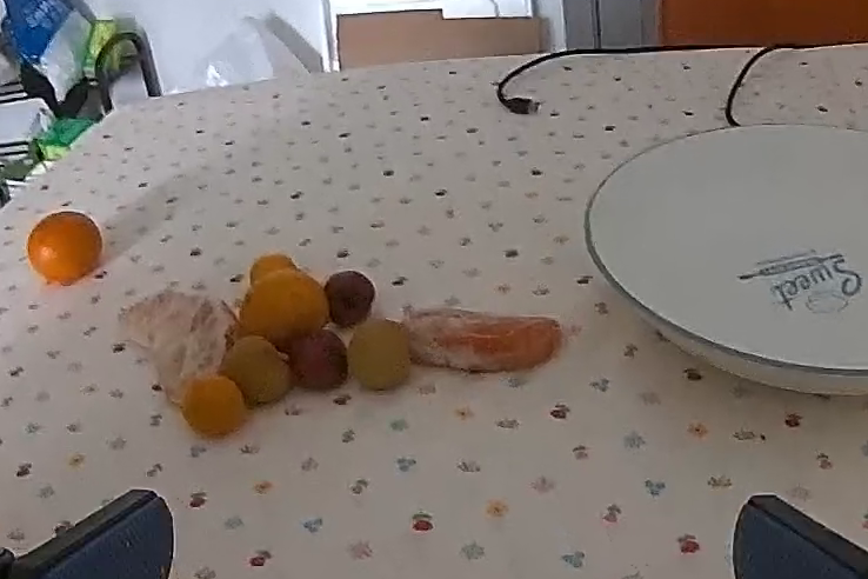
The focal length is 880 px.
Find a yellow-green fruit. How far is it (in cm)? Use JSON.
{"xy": [256, 368], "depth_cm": 35.3}
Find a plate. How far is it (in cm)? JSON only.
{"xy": [799, 258], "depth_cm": 39.0}
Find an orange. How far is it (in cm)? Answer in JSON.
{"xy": [67, 241], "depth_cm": 45.6}
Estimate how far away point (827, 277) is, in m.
0.373
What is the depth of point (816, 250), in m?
0.393
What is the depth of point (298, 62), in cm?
184.4
